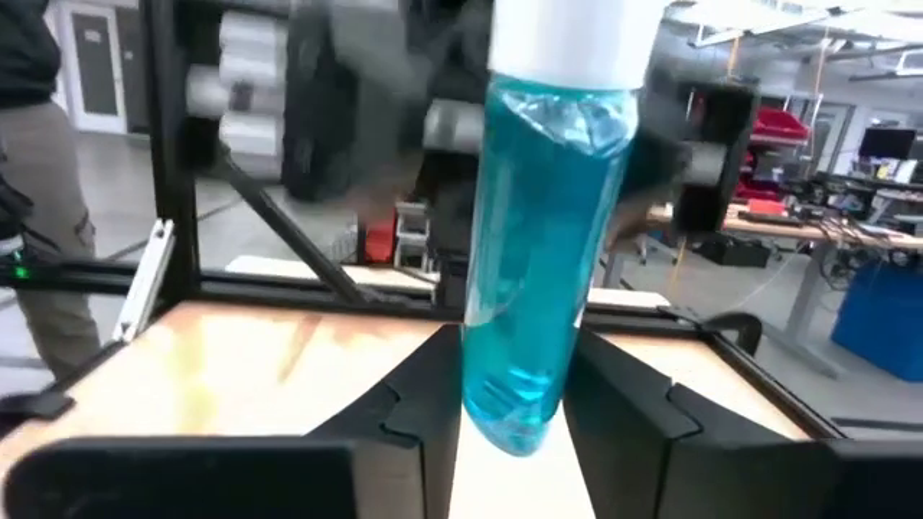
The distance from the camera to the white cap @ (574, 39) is 5.8 centimetres.
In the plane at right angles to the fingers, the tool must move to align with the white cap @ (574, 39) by 0.4 centimetres to the right and 6.1 centimetres up.
